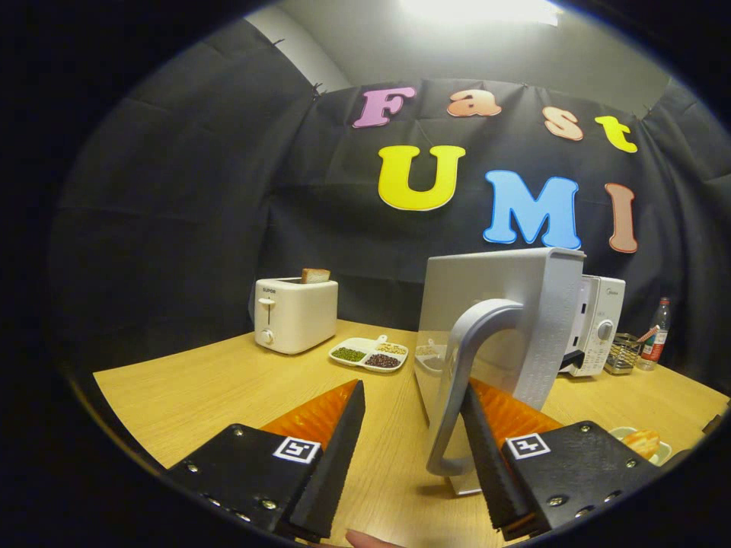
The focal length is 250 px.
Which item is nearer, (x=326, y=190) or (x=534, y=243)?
(x=534, y=243)

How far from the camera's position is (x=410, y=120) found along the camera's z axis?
0.825 meters

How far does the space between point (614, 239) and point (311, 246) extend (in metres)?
1.088

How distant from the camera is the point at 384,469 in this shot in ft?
0.574

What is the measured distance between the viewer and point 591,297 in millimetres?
320

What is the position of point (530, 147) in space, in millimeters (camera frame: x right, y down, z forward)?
(563, -548, 644)

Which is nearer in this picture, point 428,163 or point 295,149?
point 428,163

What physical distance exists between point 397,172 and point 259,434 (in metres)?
0.902

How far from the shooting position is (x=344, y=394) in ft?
0.396

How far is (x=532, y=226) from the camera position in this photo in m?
0.645

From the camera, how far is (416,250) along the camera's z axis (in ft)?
2.596

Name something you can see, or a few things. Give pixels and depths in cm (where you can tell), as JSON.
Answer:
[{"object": "bottle", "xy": [659, 337]}, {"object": "wire basket", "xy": [624, 354]}, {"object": "white toaster", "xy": [295, 313], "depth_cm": 47.6}, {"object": "white microwave", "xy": [597, 326], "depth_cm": 30.1}]

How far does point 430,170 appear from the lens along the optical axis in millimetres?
781

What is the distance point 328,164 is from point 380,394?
915mm

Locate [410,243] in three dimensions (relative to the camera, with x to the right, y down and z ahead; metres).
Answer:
(0.143, -0.116, 0.799)

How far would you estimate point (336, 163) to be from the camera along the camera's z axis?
0.890 metres

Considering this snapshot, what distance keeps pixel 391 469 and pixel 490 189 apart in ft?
2.814

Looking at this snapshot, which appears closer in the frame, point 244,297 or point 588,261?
point 588,261
